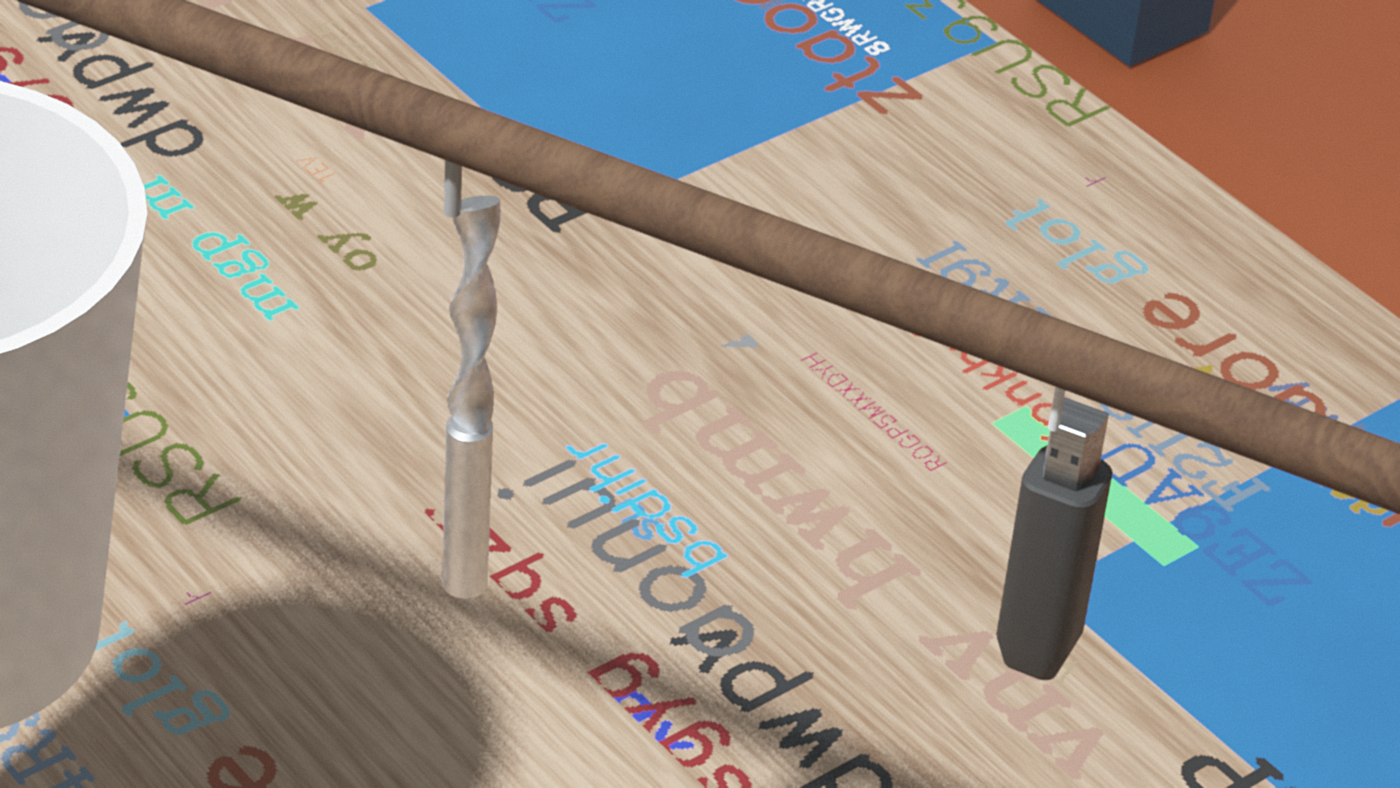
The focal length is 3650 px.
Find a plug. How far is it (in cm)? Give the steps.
Location: (1055, 545)
Opposite edges: (1013, 531), (1098, 547)
Size in pixels = √((1098 − 1013)² + (547 − 531)²) = 86 px
Physical size ≈ 1.4 cm
Distance from the camera = focal length × physical size / size in pixels = 3650 × 1.4 / 86 = 59.4 cm
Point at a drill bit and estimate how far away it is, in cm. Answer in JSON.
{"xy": [471, 406], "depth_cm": 64.2}
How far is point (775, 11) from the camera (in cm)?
99.7
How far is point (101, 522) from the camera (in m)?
0.66
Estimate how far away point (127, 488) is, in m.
0.84
